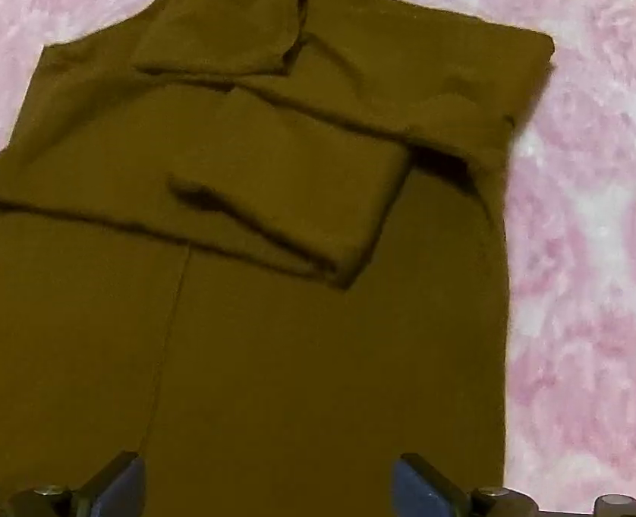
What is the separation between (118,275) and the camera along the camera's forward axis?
36.1 centimetres

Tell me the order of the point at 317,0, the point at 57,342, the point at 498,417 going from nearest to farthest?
1. the point at 498,417
2. the point at 57,342
3. the point at 317,0

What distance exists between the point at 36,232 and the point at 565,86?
1.332ft

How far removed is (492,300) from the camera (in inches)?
12.24

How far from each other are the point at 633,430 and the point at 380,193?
205 mm

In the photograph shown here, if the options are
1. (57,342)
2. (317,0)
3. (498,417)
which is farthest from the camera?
(317,0)

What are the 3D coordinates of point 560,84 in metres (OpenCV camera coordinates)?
(0.177, -0.129, 0.373)

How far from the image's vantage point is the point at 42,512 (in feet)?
0.25

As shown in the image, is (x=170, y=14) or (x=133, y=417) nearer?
(x=133, y=417)

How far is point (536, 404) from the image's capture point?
0.29 m

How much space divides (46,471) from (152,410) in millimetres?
86

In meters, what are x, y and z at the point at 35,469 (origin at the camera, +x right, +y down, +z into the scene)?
(-0.182, 0.133, 0.314)

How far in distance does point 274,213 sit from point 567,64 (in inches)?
9.76

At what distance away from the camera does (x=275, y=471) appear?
0.961 ft

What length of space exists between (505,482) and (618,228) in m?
0.17

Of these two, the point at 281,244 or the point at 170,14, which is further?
the point at 170,14

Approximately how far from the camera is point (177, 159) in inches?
14.91

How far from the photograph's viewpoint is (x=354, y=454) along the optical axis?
290mm

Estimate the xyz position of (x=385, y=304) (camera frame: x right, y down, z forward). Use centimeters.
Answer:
(3.9, 2.6, 32.1)

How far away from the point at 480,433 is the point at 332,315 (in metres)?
0.11

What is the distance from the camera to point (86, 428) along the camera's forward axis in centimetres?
32.0

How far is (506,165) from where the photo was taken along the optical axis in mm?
343

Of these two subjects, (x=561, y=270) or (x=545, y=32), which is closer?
(x=561, y=270)
